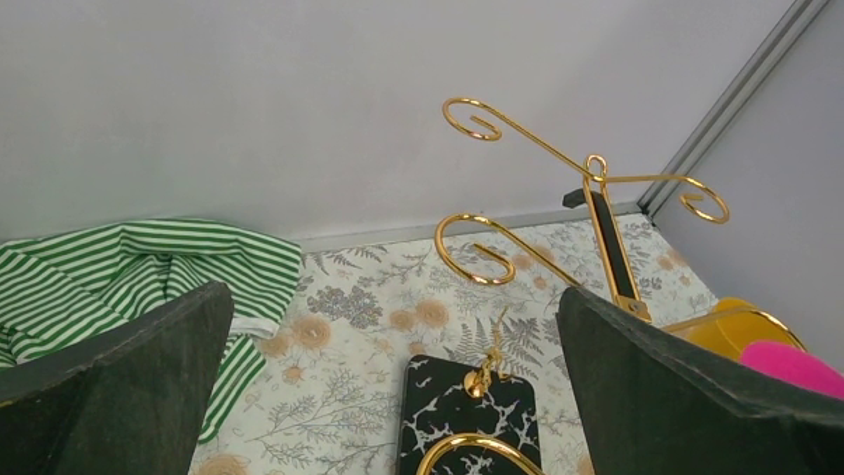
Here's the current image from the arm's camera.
How far would my fingertips travel in a straight line to get to the curled gold hook located at (456, 442)?
=> 16.0 in.
